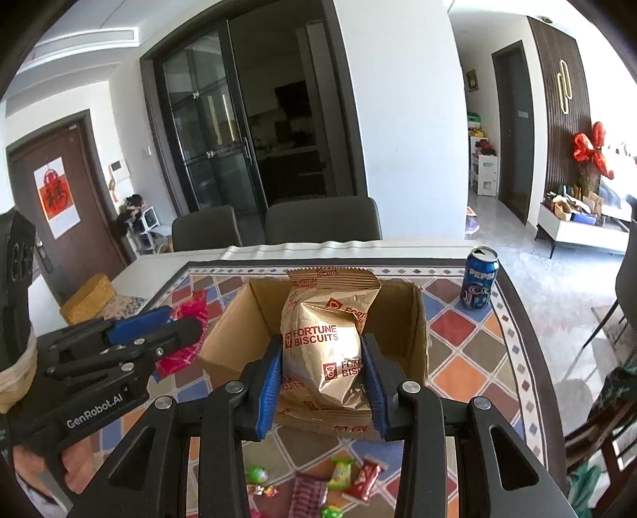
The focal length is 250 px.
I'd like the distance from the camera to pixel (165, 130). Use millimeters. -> 1433 millimeters.
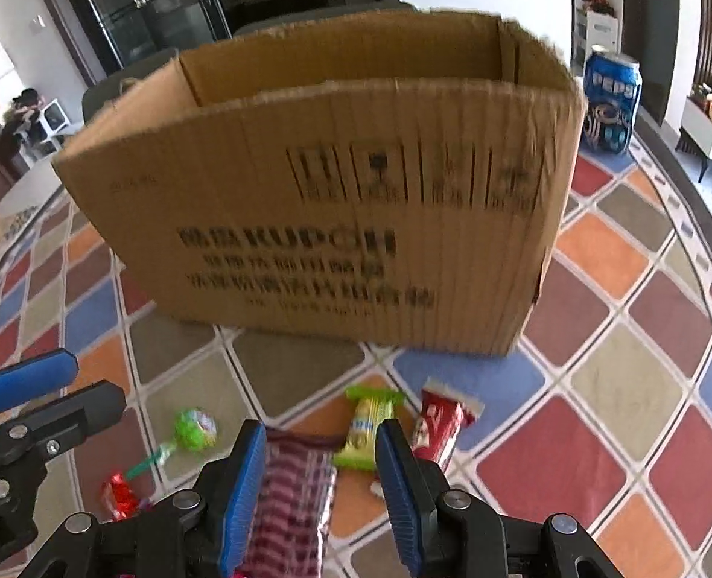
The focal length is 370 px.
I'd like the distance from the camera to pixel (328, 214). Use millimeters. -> 137 millimeters.
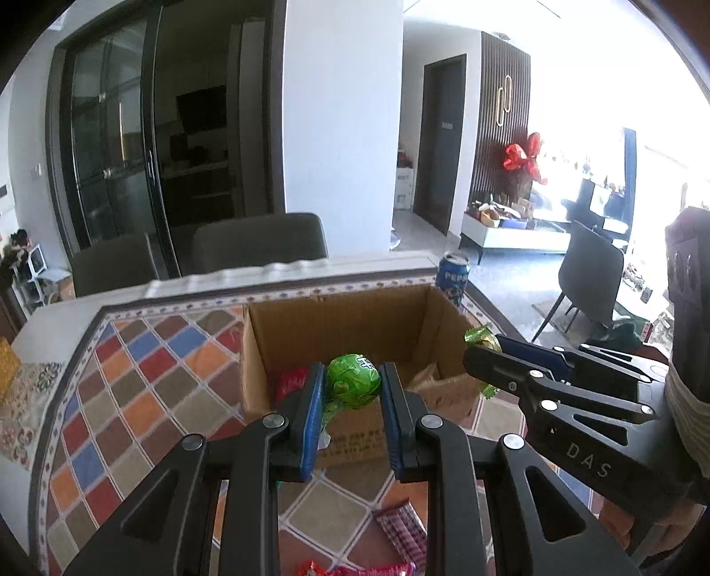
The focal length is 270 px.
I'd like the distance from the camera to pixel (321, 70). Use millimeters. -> 952 millimeters.
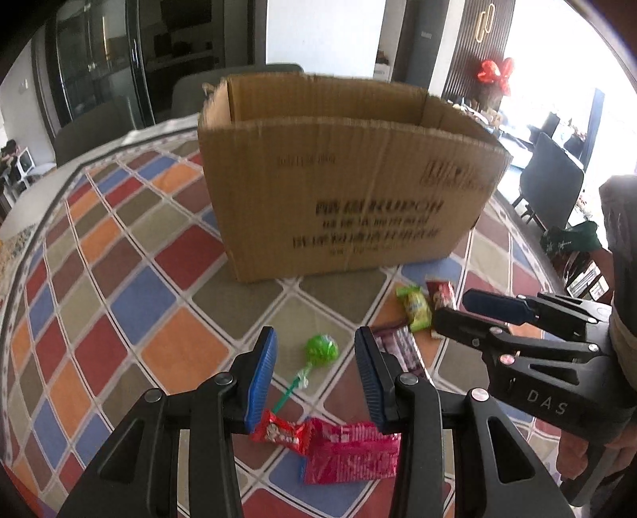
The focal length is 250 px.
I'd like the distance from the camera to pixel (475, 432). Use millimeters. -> 47 millimeters.
